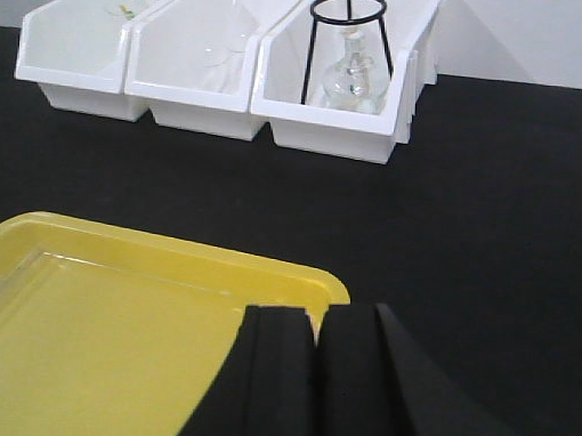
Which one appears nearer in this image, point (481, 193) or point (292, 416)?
point (292, 416)

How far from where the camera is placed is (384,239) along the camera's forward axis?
0.51 meters

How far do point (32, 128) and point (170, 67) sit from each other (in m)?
0.19

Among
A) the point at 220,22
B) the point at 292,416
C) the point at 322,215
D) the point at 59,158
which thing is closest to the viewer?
the point at 292,416

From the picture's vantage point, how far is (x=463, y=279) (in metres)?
0.47

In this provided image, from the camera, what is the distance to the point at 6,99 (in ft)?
2.56

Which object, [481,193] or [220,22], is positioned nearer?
[481,193]

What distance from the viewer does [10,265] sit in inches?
20.47

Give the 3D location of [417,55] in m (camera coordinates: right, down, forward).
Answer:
(0.124, -0.160, 0.547)

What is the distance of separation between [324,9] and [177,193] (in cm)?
25.7

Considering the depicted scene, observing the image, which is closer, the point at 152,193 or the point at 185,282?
the point at 185,282

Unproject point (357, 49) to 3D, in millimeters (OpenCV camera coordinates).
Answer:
(74, -185, 613)

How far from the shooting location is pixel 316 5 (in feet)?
1.98

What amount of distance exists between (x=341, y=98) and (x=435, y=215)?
0.19 meters

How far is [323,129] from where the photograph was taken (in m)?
0.58

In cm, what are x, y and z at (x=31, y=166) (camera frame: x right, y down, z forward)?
(-29.3, -5.9, 65.2)

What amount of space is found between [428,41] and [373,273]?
12.57 inches

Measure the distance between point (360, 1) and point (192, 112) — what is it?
0.23 metres

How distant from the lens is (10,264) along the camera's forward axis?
520 mm

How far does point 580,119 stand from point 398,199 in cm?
24.8

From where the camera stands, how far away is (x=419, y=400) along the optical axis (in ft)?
0.27

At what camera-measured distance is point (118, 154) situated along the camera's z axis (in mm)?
654

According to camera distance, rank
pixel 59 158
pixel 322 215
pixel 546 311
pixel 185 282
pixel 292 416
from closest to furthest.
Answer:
pixel 292 416 < pixel 546 311 < pixel 185 282 < pixel 322 215 < pixel 59 158
